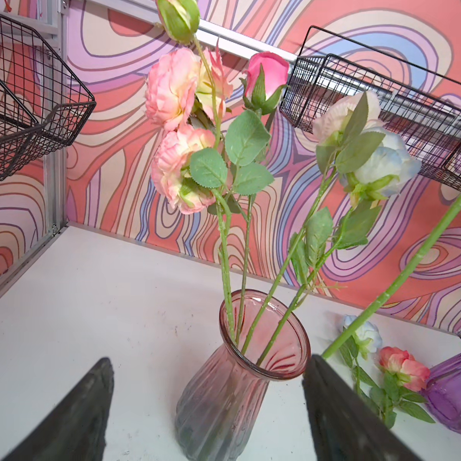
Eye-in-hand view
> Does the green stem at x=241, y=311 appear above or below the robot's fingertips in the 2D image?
above
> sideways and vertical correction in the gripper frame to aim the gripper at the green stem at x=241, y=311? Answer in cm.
4.2 cm right, then 12.5 cm down
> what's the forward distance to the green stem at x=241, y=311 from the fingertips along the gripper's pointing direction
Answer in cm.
roughly 16.0 cm
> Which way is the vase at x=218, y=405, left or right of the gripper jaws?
right
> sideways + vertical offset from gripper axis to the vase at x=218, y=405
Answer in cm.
1.5 cm right, then 21.0 cm down
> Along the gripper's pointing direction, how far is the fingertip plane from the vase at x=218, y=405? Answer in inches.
roughly 4.4 in
